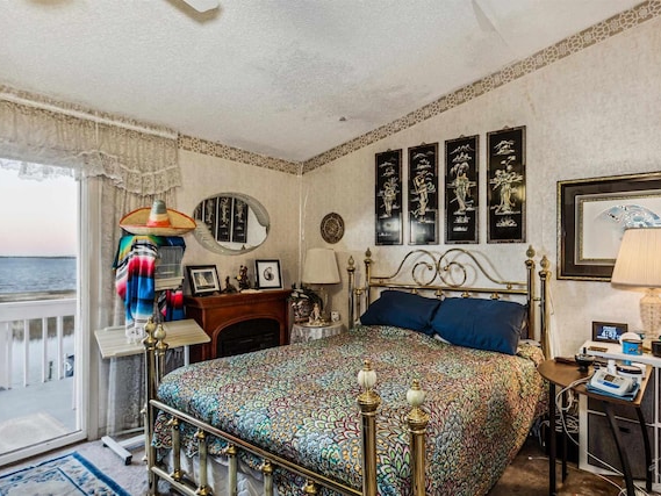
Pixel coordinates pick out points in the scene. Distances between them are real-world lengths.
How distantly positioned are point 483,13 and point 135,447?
3.87 m

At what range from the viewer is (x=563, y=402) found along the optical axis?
300 cm

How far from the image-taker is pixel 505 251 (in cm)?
336

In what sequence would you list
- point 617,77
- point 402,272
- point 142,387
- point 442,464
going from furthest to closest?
point 402,272
point 142,387
point 617,77
point 442,464

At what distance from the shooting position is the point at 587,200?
9.66ft

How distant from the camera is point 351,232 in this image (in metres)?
4.42

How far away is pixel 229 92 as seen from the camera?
313 cm

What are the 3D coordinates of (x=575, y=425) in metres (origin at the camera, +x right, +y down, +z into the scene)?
(1.81, 1.31, 2.91)

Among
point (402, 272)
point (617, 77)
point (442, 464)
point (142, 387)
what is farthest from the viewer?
point (402, 272)

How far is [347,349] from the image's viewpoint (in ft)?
9.67

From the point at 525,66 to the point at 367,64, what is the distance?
4.52 feet

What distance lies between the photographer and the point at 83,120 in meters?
3.10

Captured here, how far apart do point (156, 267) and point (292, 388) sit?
1871mm

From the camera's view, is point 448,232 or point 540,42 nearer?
point 540,42

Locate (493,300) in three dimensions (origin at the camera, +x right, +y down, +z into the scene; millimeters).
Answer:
(1298, 416, 3166)

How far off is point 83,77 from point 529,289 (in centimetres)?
356

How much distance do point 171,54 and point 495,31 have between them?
85.9 inches

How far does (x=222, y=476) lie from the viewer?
79.0 inches

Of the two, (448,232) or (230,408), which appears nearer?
(230,408)

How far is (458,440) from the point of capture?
1746mm

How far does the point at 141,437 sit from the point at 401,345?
2086 mm

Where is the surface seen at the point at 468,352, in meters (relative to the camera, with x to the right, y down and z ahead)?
(0.97, 0.73, 2.78)

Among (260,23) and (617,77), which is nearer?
(260,23)
